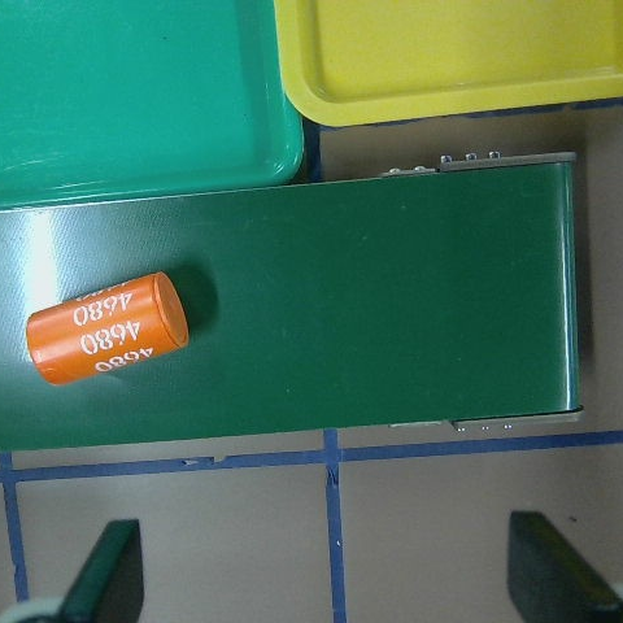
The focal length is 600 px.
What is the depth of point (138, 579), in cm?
14.2
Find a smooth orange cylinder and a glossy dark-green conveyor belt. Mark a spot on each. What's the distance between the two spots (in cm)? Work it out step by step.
Smooth orange cylinder: at (127, 323), depth ≈ 33.8 cm
Glossy dark-green conveyor belt: at (384, 299), depth ≈ 36.2 cm
Difference in the image plane ≈ 14.9 cm
Depth difference = 36.2 - 33.8 = 2.4 cm
Total distance = √(difference in the image plane² + depth difference²) = √(14.9² + 2.4²) = 15.1 cm
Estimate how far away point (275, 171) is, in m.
0.40
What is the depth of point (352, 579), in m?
0.46
